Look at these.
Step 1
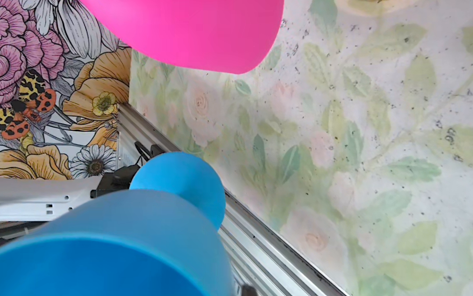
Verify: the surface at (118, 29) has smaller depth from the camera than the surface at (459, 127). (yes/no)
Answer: Yes.
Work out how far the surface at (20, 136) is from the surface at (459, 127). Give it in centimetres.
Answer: ~78.8 cm.
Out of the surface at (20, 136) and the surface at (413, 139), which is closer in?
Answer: The surface at (413, 139).
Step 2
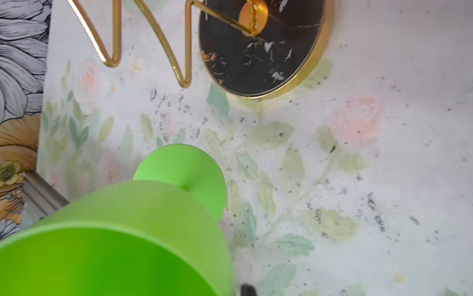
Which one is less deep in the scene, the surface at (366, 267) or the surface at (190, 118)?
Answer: The surface at (366, 267).
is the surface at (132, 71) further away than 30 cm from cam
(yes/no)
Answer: Yes.
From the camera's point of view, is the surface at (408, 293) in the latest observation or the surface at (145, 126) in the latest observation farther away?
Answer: The surface at (145, 126) in the latest observation.
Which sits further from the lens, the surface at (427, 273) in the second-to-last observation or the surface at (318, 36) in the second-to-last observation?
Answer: The surface at (318, 36) in the second-to-last observation.
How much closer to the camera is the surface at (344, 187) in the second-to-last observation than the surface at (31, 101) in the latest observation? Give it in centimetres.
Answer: 36.1 cm.
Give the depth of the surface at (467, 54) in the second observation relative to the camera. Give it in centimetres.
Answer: ~21.6 cm.
